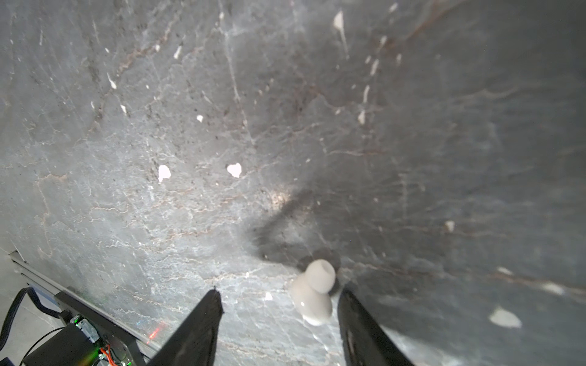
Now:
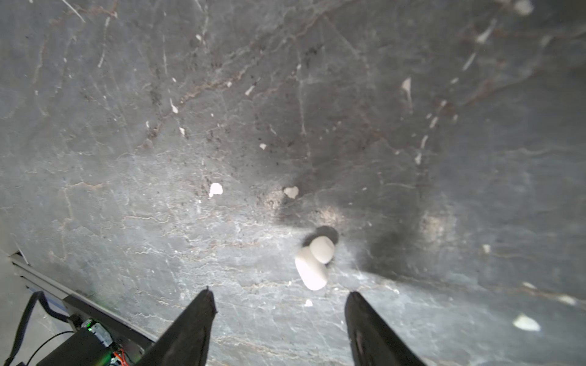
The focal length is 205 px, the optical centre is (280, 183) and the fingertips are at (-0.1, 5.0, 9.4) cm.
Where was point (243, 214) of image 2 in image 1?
[192, 198]
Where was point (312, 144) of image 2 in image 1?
[247, 110]
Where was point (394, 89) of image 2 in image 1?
[325, 29]
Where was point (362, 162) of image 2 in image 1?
[301, 127]
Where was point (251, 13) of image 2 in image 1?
out of view
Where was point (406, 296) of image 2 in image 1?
[366, 286]
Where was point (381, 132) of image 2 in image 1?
[317, 87]
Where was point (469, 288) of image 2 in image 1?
[435, 276]
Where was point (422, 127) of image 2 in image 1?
[362, 74]
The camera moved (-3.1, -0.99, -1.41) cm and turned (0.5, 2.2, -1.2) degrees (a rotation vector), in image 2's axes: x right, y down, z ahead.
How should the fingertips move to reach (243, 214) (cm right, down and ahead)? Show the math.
In image 1: (192, 198)
Lens distortion: small
Corrected for the turn = (192, 198) rotated by (-0.5, -2.2, 1.2) degrees = (182, 198)
Disparity in x = 182 - 243 = -61 px
Pixels from centre = 182 - 280 = -98 px
Depth = (focal length · move right - pixels from centre · move ahead) / disparity = (205 · (-3.1) - (-98) · (-1.41)) / (-61) = (-635.5 - 138.18) / (-61) = -773.68 / (-61) = 12.7 cm
Right of the camera = (x - centre x) · depth / focal length = (243 - 280) · 12.7 / 205 = -2.3 cm
Down from the camera = (y - centre y) · depth / focal length = (214 - 183) · 12.7 / 205 = 1.9 cm
Offset = (right, down, depth) - fingertips = (-2.3, 1.9, 12.7) - (-0.1, 5.0, 9.4) = (-2.2, -3.1, 3.3) cm
Is that point where the fingertips would close? no
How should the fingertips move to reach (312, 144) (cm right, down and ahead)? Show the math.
In image 1: (247, 110)
Lens distortion: small
Corrected for the turn = (247, 110) rotated by (-0.5, -2.2, 1.2) degrees = (241, 111)
Disparity in x = 241 - 312 = -71 px
Pixels from centre = 241 - 280 = -39 px
Depth = (focal length · move right - pixels from centre · move ahead) / disparity = (205 · (-3.1) - (-39) · (-1.41)) / (-71) = (-635.5 - 54.99) / (-71) = -690.49 / (-71) = 9.7 cm
Right of the camera ≈ 1.5 cm
Down from the camera ≈ -1.7 cm
Offset = (right, down, depth) - fingertips = (1.5, -1.7, 9.7) - (-0.1, 5.0, 9.4) = (1.6, -6.7, 0.3) cm
Is that point where the fingertips would close? no
